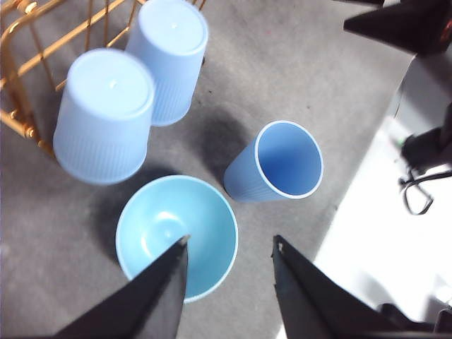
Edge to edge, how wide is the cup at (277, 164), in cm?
Roughly 10.8 centimeters
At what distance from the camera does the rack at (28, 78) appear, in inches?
Roughly 13.7 inches
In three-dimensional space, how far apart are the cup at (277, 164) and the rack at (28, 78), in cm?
Roughly 29.4 centimeters
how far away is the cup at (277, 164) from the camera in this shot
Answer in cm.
Roughly 39.3 centimeters
